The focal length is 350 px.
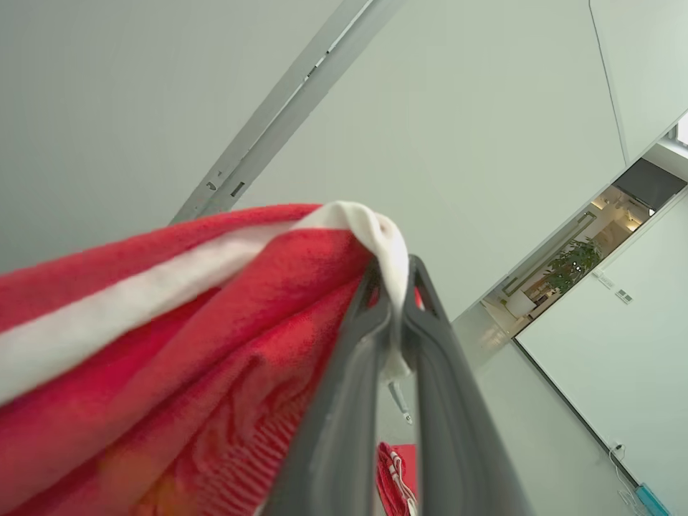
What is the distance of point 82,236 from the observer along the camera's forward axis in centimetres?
60.7

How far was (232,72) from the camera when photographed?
1.712 feet

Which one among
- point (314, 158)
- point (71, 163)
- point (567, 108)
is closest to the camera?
point (71, 163)

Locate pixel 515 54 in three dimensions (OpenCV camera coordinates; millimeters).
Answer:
(342, -409, 647)

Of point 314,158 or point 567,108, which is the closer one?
point 314,158

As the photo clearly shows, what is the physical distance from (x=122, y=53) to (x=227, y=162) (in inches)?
7.96

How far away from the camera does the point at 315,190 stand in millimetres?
712

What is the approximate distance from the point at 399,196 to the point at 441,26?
0.346 meters

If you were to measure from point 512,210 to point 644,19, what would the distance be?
50.8cm

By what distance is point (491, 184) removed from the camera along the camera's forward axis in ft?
2.863

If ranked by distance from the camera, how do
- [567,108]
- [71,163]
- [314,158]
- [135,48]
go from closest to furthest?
[135,48] → [71,163] → [314,158] → [567,108]

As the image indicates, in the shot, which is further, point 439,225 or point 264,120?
point 439,225

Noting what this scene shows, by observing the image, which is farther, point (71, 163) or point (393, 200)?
point (393, 200)

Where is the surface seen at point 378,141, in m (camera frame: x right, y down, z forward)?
(0.069, -0.232, 0.684)

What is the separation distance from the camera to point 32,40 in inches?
16.74

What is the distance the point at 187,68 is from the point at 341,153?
0.285 meters

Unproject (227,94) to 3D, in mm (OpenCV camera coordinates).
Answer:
(-176, -249, 541)

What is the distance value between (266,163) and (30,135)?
323 mm

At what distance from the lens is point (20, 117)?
0.473 meters

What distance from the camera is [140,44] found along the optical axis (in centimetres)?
46.4

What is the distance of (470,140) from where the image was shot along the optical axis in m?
0.758

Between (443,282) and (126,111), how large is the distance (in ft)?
2.899

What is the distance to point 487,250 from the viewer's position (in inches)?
40.68
